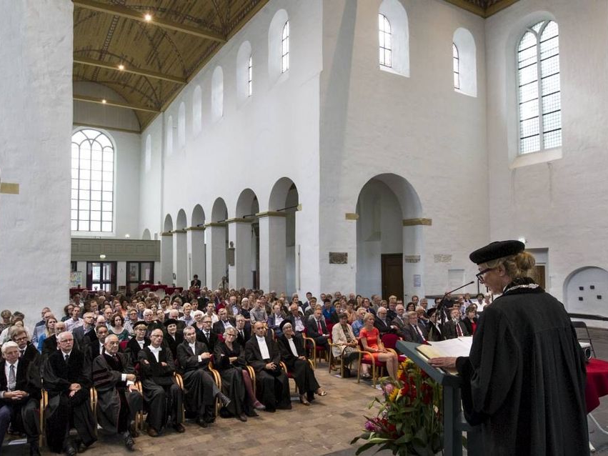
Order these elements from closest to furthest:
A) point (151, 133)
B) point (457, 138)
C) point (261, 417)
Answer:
point (261, 417) → point (457, 138) → point (151, 133)

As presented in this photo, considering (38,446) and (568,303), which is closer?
(38,446)

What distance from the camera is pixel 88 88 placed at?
27779mm

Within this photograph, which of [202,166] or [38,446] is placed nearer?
[38,446]

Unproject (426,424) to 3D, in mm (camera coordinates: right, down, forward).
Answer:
(804, 1291, 3247)

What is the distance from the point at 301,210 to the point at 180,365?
8.33m

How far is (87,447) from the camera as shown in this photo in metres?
5.27

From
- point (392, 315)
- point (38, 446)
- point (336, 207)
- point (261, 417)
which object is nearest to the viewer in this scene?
point (38, 446)

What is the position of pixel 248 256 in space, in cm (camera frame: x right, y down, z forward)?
(-206, 105, 1826)

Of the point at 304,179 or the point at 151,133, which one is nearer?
the point at 304,179

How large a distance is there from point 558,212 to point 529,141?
2.69 metres

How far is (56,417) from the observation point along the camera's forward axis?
5.14m

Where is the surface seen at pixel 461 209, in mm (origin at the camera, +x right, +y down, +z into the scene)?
(5152, -599, 16288)

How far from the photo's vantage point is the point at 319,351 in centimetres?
984

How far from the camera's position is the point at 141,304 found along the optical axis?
33.1ft

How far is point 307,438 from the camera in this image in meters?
5.51

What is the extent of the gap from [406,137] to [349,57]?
3.00 m

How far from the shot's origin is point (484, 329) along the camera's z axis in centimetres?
220

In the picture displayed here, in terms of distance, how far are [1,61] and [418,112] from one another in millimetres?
11316

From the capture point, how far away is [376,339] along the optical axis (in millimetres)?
8212

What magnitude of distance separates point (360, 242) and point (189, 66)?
11.6 m

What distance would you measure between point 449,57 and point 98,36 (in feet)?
49.7

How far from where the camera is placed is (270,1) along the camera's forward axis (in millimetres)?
16333
